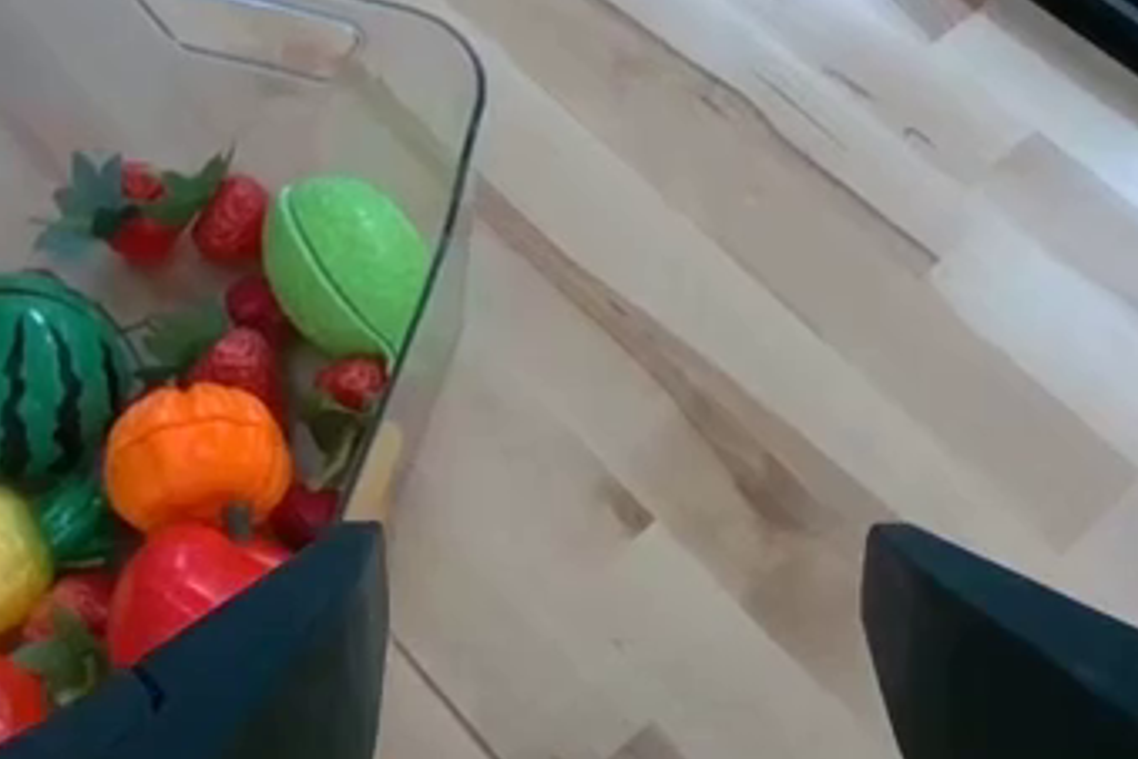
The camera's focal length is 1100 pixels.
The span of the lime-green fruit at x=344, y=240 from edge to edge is 0.052 meters.
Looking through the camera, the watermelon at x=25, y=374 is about 0.307 meters away.
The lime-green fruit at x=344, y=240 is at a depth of 0.342 meters.
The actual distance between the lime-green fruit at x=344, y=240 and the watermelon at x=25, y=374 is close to 0.100 meters.
